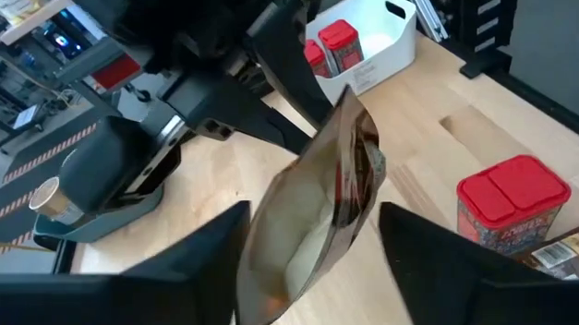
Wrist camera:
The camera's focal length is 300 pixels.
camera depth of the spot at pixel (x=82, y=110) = 316.9 centimeters
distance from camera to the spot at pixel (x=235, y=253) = 8.5 centimeters
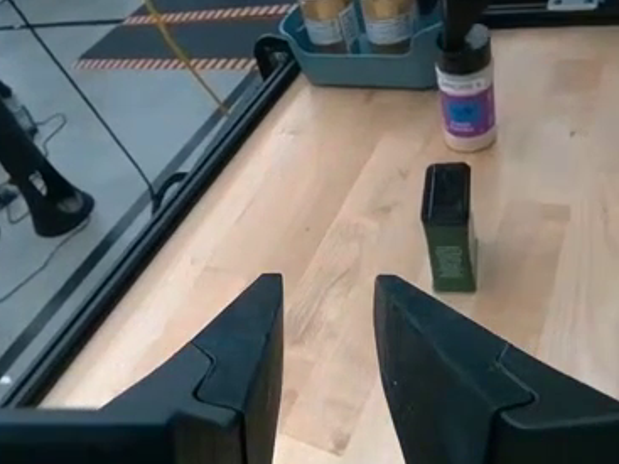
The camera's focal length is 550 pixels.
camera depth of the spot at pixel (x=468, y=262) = 38.9 centimeters
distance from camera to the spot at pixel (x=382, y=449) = 34.9 centimeters
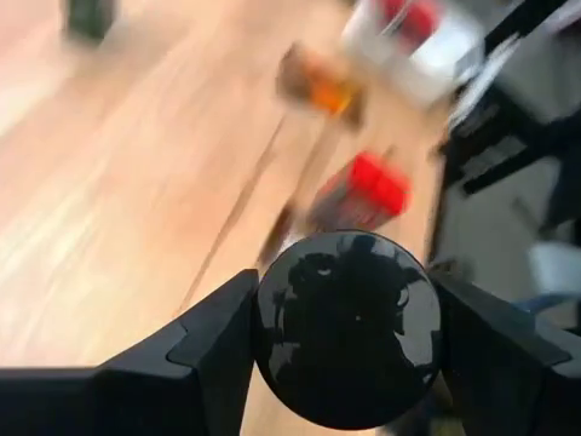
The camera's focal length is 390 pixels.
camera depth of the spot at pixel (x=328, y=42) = 55.6 centimeters
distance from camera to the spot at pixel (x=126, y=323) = 29.8 centimeters
